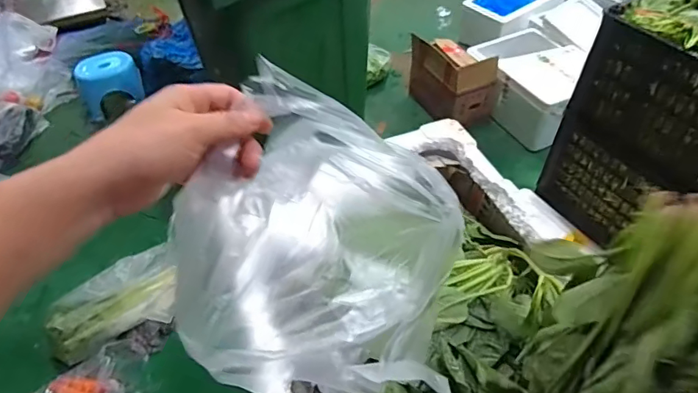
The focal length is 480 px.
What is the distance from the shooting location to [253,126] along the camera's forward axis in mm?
331

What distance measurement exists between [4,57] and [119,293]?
162.4cm

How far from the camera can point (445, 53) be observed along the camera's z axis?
6.580ft

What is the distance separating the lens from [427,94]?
2.155m

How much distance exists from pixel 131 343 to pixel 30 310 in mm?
473

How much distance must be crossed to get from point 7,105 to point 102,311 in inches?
49.16

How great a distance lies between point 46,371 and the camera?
1.458 metres

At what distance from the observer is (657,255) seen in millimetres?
356

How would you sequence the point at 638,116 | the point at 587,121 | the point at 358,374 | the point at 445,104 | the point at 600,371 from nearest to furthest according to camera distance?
the point at 600,371 < the point at 358,374 < the point at 638,116 < the point at 587,121 < the point at 445,104

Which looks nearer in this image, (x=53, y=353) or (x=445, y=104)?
(x=53, y=353)

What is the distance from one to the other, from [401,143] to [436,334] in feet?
1.185

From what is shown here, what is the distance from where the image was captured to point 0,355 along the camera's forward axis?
1.432 m

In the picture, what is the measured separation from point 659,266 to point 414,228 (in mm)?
208

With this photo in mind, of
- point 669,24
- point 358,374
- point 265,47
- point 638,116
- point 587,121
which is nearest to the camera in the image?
point 358,374

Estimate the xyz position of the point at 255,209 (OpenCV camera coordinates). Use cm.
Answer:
(-8.1, 1.1, 41.2)

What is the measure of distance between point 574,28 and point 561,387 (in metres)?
2.163

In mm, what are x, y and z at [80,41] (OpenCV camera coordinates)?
(-1385, -800, 2445)

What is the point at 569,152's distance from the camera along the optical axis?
1292 millimetres

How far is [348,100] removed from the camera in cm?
168.2

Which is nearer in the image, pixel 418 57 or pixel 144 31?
pixel 418 57

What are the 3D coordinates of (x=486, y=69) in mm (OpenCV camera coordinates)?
(569, -527, 1988)

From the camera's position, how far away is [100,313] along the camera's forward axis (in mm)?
1490
